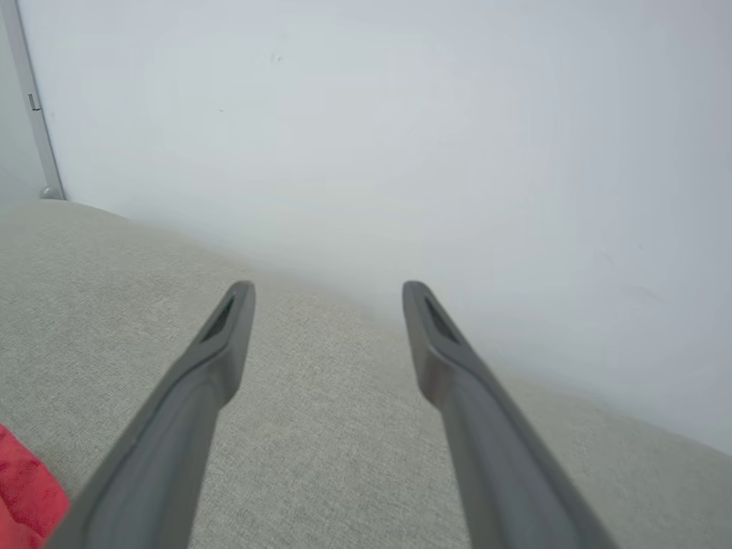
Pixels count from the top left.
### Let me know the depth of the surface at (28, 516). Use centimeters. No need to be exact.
Its depth is about 18 centimeters.

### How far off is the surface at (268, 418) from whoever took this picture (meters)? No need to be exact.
The depth is 0.29 meters.

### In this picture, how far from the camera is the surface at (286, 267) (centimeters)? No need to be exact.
Around 67 centimeters.

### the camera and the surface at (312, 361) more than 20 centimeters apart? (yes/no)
yes

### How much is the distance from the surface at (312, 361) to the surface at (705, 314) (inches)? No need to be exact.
Just about 18 inches.

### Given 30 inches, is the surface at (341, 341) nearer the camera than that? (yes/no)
yes

